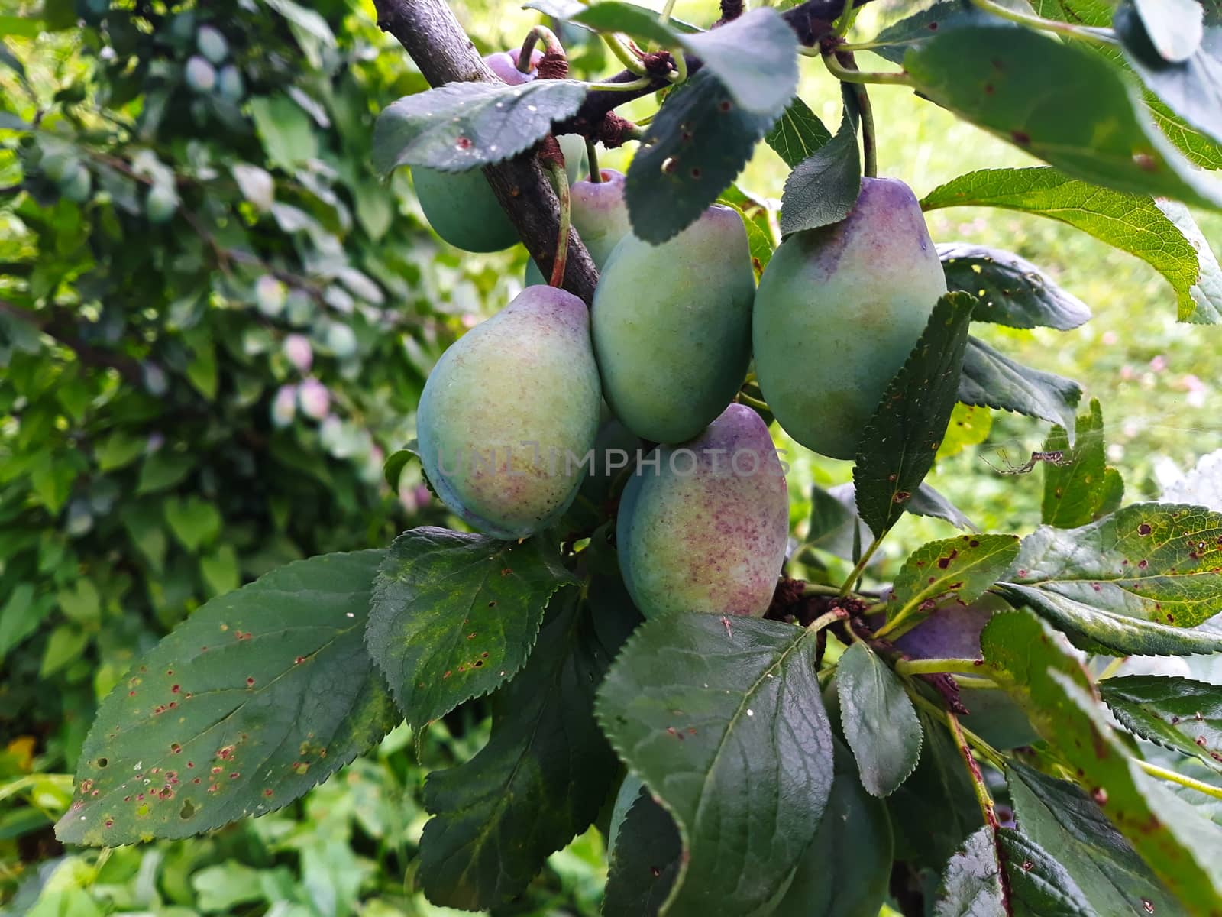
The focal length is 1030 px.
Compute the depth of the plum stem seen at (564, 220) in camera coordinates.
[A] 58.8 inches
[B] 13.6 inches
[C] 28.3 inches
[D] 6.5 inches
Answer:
D
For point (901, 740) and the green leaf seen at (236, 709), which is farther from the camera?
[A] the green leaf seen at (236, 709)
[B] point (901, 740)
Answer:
A
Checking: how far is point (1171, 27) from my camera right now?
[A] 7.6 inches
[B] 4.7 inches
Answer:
B
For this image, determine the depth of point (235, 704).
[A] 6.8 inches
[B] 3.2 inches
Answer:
A
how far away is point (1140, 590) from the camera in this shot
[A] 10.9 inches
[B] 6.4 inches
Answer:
B
